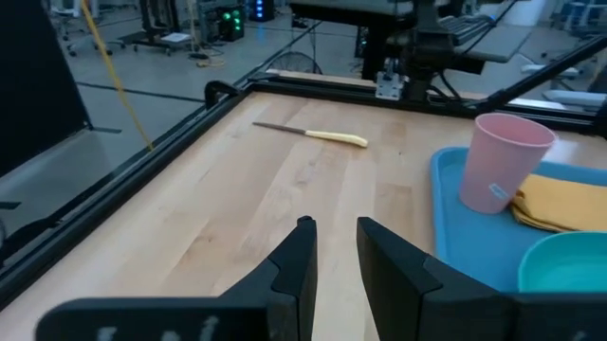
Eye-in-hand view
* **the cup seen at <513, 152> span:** 119 mm.
